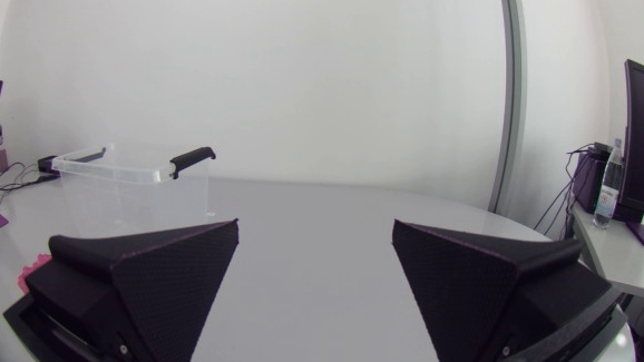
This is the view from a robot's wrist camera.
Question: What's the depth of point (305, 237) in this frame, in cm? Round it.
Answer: 48 cm or so.

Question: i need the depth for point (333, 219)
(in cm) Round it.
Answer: The camera is 57 cm from point (333, 219).

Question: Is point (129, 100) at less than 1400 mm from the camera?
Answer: Yep

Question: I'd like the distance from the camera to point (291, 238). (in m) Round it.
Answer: Point (291, 238) sits about 0.48 m away.

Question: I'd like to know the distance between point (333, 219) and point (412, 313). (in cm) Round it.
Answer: The distance is about 31 cm.

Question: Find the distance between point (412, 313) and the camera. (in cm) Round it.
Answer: Roughly 29 cm.

